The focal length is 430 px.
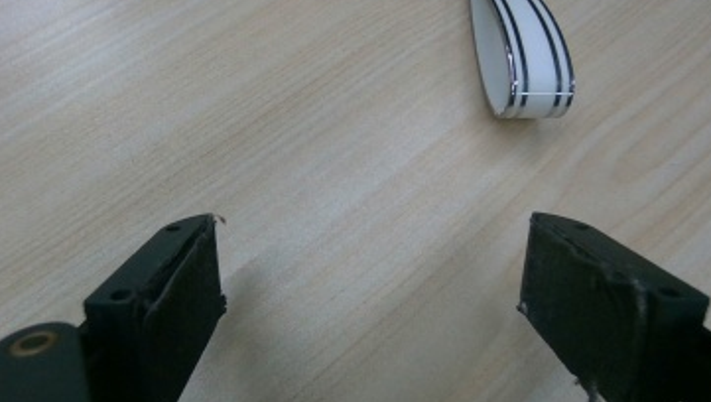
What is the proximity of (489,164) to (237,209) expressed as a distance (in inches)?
2.93

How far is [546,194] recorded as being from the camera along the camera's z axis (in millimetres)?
125

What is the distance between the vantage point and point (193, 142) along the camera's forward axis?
12.8 centimetres

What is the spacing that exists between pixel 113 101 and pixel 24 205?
0.132 ft

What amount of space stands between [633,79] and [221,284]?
14.3cm

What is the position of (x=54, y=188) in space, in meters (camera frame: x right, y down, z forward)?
(-0.088, -0.004, 0.120)

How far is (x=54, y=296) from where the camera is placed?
0.355ft

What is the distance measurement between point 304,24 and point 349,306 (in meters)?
0.096

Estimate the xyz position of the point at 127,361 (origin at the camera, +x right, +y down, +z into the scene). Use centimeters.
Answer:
(-3.3, 2.3, 6.0)

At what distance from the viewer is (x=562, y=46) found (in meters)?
0.122

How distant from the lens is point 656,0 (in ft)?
0.510

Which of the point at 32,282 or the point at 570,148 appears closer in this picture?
the point at 32,282

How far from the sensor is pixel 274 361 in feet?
0.342

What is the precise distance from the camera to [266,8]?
149 mm

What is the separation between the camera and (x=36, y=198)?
11.9 cm

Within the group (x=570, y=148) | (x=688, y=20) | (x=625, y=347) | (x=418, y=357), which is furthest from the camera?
(x=688, y=20)

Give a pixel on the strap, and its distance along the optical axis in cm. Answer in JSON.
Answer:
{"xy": [522, 50], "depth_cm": 12.2}

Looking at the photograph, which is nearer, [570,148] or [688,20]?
[570,148]
